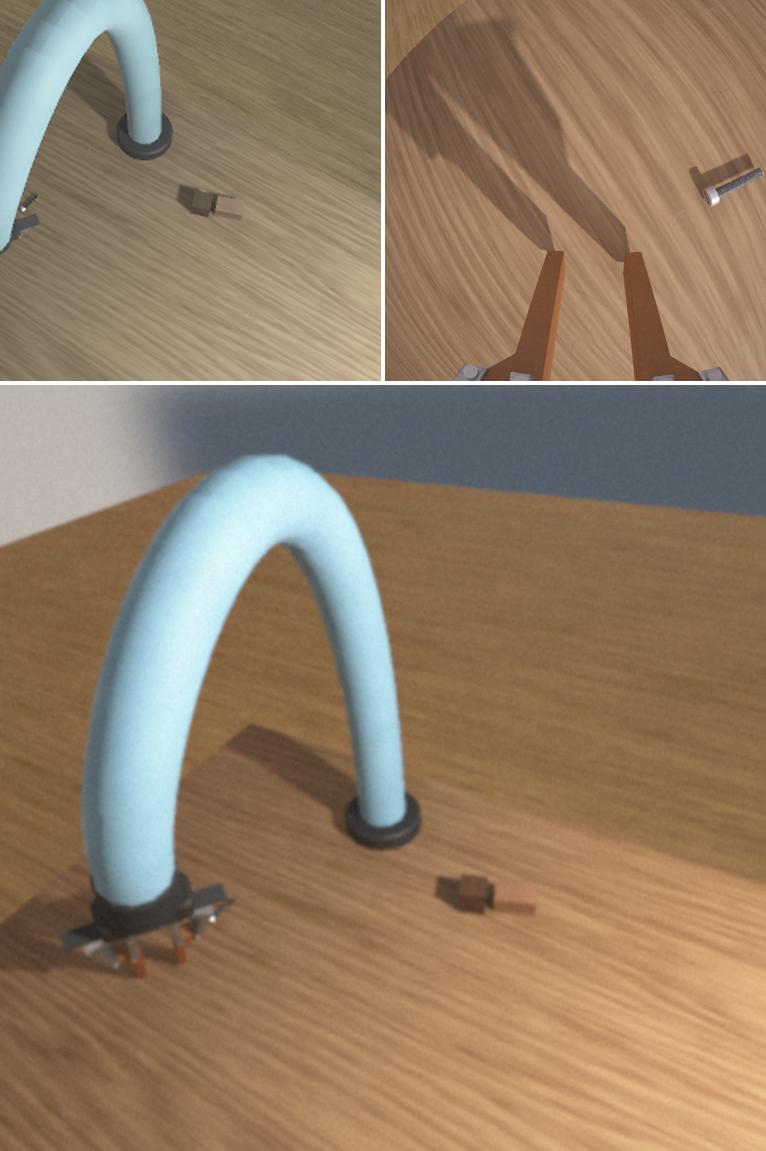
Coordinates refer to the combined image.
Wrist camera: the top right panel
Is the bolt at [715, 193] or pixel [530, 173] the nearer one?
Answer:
The bolt at [715, 193]
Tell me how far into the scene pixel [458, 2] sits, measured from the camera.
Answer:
About 110.8 cm
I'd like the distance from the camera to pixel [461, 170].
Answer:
About 12.8 cm
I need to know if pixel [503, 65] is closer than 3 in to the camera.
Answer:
Nope
